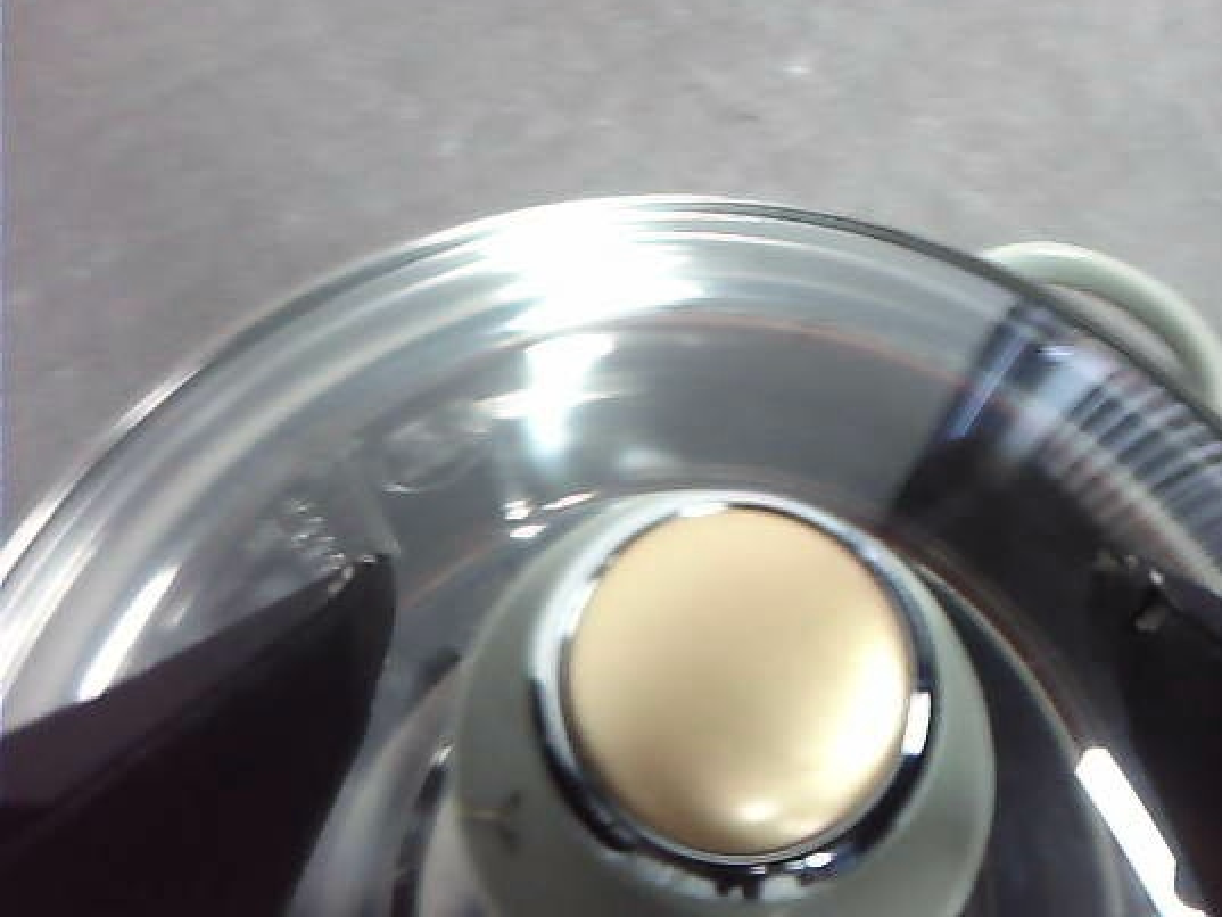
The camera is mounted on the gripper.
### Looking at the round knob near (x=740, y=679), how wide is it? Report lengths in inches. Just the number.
1.6

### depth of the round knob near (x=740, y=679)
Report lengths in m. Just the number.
0.122

